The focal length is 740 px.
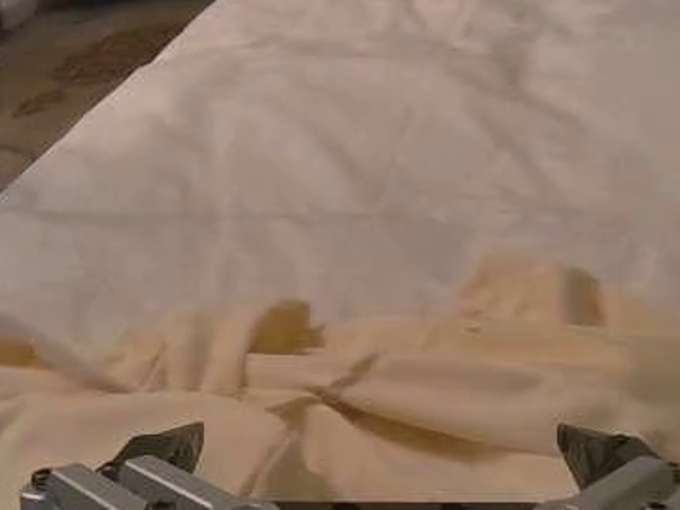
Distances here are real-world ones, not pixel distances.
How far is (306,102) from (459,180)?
0.200m

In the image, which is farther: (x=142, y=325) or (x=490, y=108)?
(x=490, y=108)

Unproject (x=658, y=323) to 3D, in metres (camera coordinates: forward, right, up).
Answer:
(0.409, 0.177, -0.039)

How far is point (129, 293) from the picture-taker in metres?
0.546

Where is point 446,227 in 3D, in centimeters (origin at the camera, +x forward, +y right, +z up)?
(53.2, 7.7, 2.0)

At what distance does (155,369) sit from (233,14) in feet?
2.283

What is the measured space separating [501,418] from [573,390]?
0.033 metres

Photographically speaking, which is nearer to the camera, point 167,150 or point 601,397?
point 601,397

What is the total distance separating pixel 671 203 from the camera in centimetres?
50.4

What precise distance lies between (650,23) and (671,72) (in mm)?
92

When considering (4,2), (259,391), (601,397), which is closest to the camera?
(601,397)

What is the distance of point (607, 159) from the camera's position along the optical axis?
1.827 feet

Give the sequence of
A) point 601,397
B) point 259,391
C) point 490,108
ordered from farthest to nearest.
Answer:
point 490,108 > point 259,391 > point 601,397

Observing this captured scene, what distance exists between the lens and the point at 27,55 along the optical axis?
3332 mm

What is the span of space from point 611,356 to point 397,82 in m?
0.414

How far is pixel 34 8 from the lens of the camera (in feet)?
13.026

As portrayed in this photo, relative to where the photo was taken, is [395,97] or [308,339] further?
[395,97]

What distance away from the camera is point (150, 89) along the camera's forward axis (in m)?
0.828

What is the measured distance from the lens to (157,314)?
51.9cm

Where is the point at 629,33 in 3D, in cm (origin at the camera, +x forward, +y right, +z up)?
(67.5, 26.5, 20.3)

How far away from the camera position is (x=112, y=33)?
3.299m

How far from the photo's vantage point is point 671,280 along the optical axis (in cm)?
43.8

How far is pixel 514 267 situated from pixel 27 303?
1.180ft
